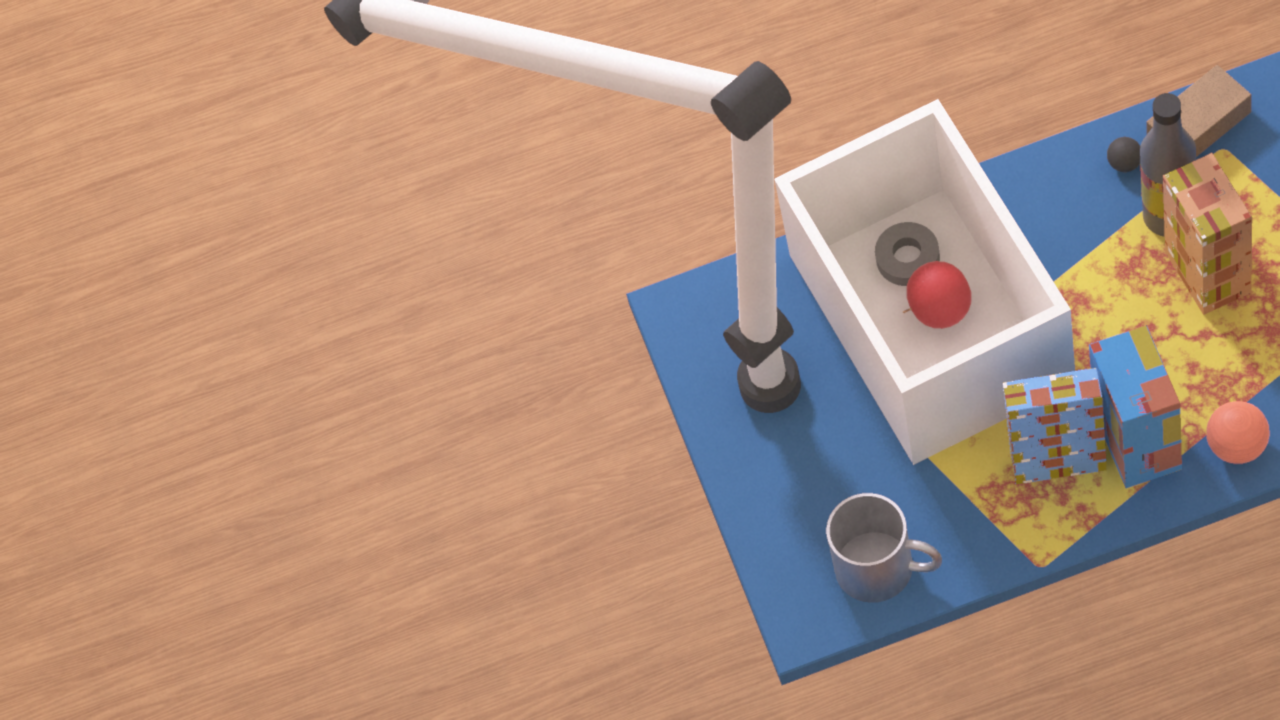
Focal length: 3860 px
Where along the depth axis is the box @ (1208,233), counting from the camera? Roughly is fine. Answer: 4.1m
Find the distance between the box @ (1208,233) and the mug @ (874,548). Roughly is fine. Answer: 0.5m
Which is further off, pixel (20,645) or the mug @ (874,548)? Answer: pixel (20,645)
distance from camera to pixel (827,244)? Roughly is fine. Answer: 4.3m
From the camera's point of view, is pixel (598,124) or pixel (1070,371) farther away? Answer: pixel (598,124)
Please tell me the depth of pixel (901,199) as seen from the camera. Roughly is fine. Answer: 4.3m
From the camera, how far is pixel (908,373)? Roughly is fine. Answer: 4.2m
